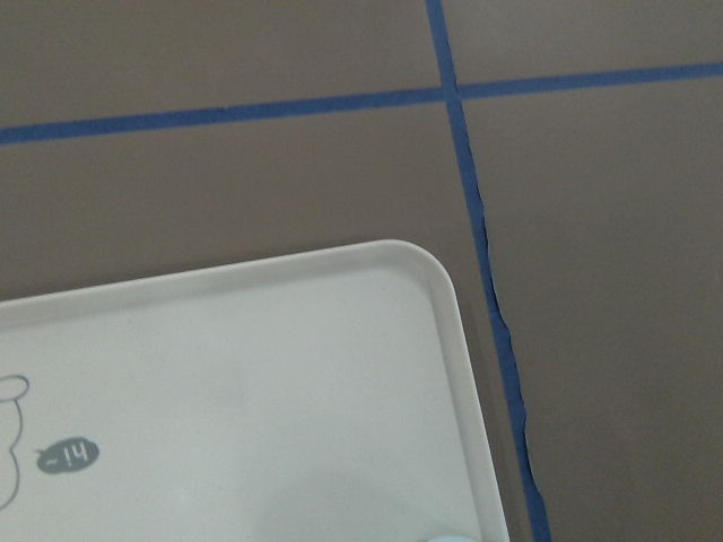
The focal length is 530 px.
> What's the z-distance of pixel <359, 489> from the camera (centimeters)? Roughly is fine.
approximately 27 cm
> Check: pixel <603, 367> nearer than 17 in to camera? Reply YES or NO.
YES
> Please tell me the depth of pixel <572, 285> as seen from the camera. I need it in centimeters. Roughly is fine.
approximately 30 cm
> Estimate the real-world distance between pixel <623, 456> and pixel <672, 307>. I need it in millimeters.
approximately 92 mm
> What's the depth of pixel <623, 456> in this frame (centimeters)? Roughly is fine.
approximately 29 cm
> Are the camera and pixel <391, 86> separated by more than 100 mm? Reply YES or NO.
YES
